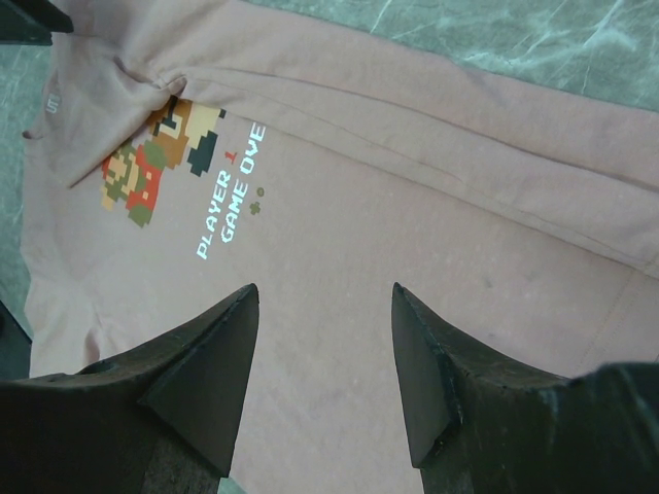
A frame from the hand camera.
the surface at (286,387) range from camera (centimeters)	31.5
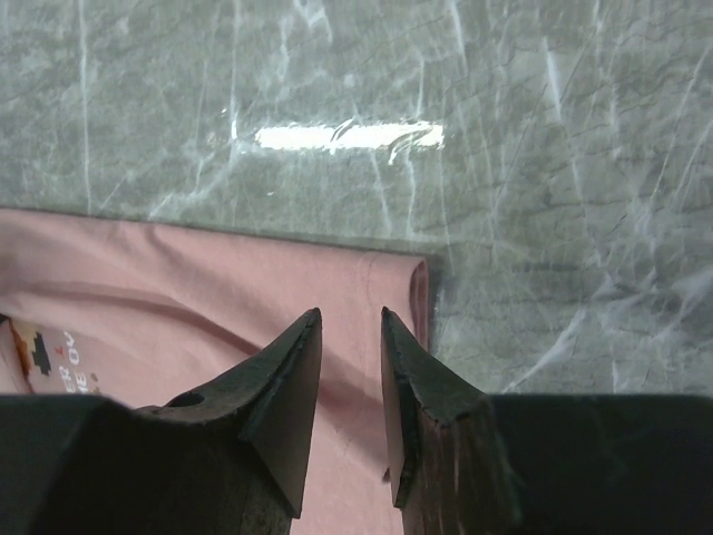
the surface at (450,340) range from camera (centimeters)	18.8
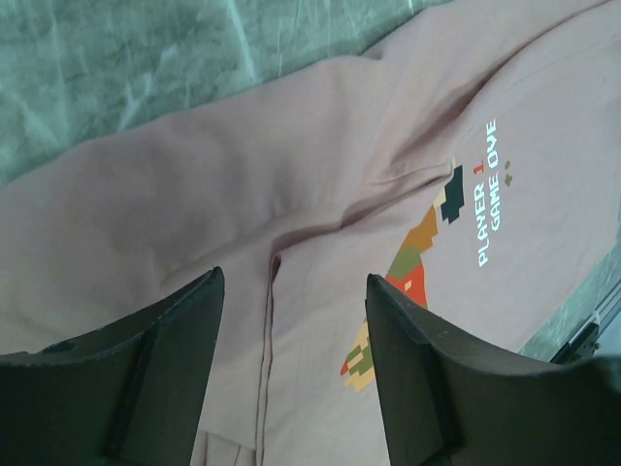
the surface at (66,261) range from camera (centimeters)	14.5
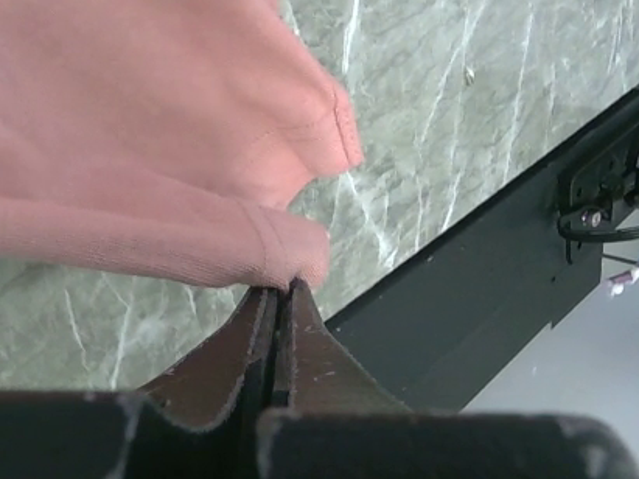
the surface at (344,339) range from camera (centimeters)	28.9
